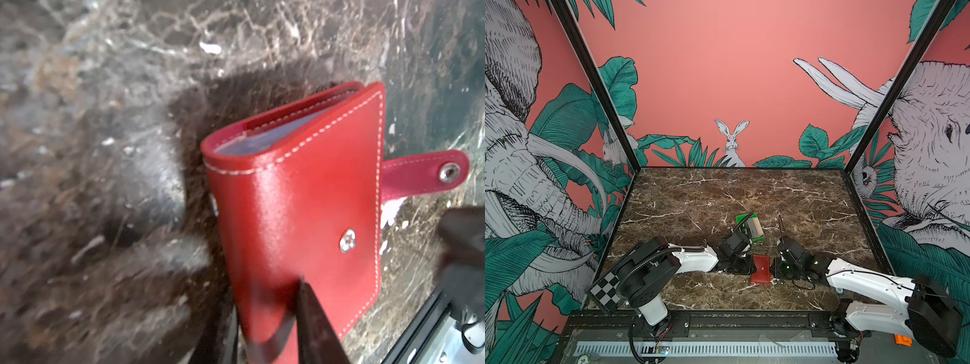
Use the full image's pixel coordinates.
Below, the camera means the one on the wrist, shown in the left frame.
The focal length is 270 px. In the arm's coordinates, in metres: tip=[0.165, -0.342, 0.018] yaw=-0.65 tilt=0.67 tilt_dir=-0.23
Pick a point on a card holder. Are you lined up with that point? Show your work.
Card holder: at (300, 204)
Where the gripper would land if lowered straight down: (262, 300)
Gap right in the image ≈ 0.004 m
Gap up in the image ≈ 0.037 m
Image right, in the arm's axes = (cos(yaw), sin(yaw)) = (cos(-0.65), sin(-0.65)) = (0.796, -0.605)
Image up, in the arm's axes = (-sin(yaw), cos(yaw)) = (0.605, 0.796)
Move = gap right × image right + gap up × image up = 0.004 × (0.796, -0.605) + 0.037 × (0.605, 0.796) = (0.026, 0.027) m
Target = tip + move = (0.165, -0.342) + (0.026, 0.027) = (0.191, -0.315) m
Distance to move = √(0.026² + 0.027²) = 0.037 m
Lined up (within 0.02 m)? 0.037 ≥ 0.02, so no
